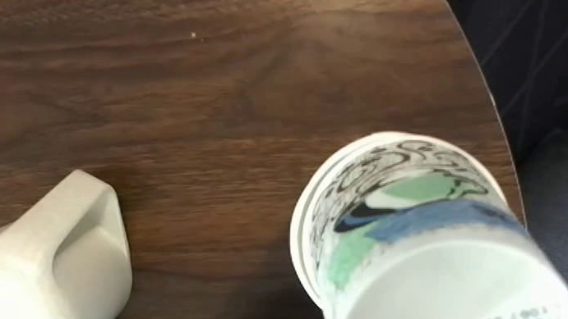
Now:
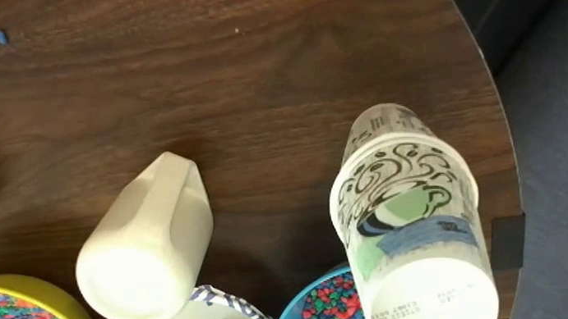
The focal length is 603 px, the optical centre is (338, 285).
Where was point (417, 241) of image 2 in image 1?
[439, 220]
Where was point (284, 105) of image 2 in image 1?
[243, 136]
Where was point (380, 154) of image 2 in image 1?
[377, 150]
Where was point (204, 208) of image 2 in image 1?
[120, 259]
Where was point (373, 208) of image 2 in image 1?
[363, 198]
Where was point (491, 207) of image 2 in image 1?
hidden
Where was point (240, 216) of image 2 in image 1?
[170, 279]
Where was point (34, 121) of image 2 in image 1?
out of view
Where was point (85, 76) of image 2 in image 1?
out of view
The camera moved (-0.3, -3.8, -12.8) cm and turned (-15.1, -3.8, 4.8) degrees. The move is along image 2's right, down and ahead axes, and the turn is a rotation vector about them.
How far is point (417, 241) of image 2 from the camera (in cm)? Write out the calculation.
In image 1: (439, 220)
Lens distortion: small
With the camera's turn undone = (439, 220) rotated by (15.1, 3.8, -4.8) degrees = (476, 37)
Parallax in y = 37 − 241 = -204 px
Pixels from centre = 37 − 285 = -248 px
Depth = (focal length × move down − pixels from centre × move ahead) / parallax = (603 × (-3.8) − (-248) × (-12.8)) / (-204) = (-2291.4 − 3174.4) / (-204) = -5465.8 / (-204) = 26.8 cm
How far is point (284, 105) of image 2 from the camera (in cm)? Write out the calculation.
In image 1: (243, 136)
Lens distortion: small
With the camera's turn undone = (243, 136) rotated by (15.1, 3.8, -4.8) degrees = (255, -38)
Parallax in y = -38 − 105 = -143 px
Pixels from centre = -38 − 285 = -323 px
Depth = (focal length × move down − pixels from centre × move ahead) / parallax = (603 × (-3.8) − (-323) × (-12.8)) / (-143) = (-2291.4 − 4134.4) / (-143) = -6425.8 / (-143) = 44.9 cm
